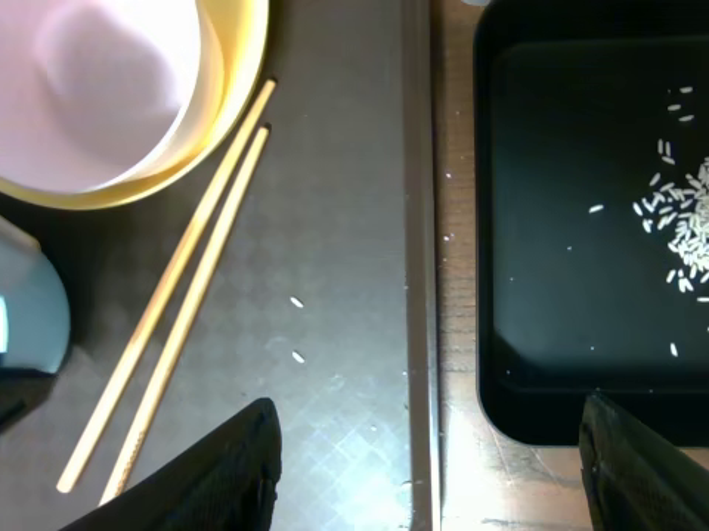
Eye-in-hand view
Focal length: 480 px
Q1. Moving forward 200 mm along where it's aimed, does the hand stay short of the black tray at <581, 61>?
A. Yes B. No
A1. B

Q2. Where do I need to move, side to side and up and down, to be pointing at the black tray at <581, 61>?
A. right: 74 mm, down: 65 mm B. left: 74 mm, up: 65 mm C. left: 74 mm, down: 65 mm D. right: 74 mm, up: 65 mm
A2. D

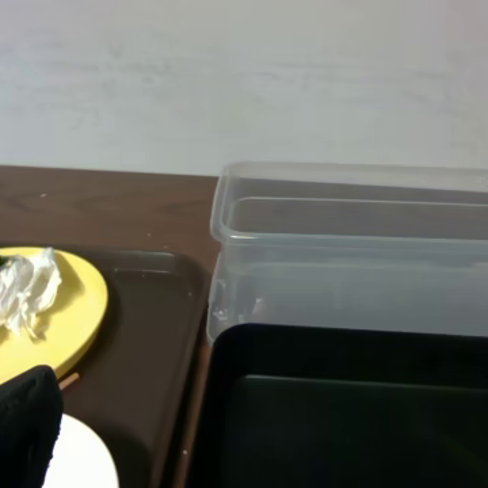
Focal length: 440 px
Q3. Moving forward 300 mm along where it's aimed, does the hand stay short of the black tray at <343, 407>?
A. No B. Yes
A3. A

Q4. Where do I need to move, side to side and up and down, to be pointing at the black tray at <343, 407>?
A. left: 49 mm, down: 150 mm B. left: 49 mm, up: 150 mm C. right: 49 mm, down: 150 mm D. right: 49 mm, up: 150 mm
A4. C

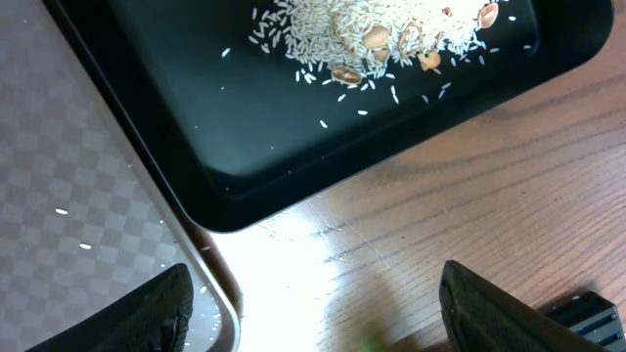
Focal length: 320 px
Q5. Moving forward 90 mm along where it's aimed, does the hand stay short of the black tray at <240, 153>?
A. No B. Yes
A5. B

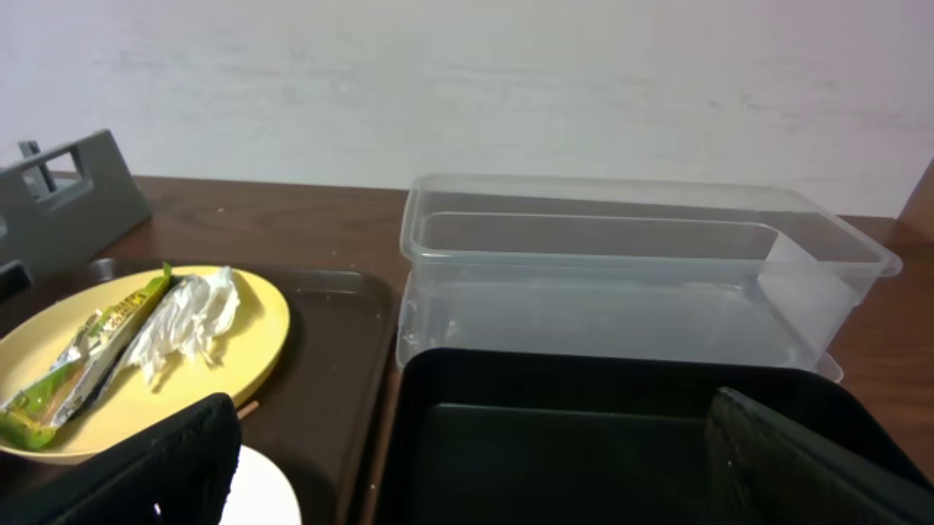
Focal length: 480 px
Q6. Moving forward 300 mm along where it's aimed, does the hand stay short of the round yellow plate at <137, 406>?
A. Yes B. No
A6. B

